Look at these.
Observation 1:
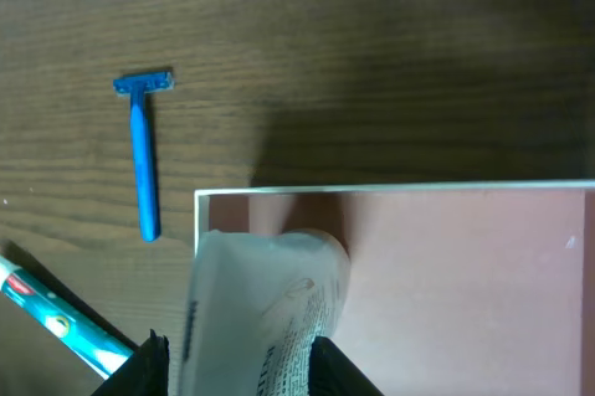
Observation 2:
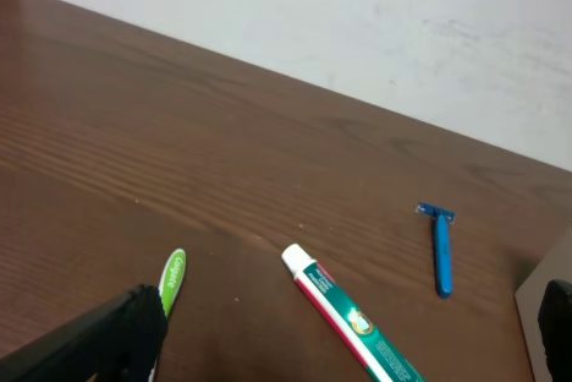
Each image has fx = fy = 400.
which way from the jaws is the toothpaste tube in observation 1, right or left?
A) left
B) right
A) left
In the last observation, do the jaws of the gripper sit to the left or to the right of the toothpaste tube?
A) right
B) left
B) left
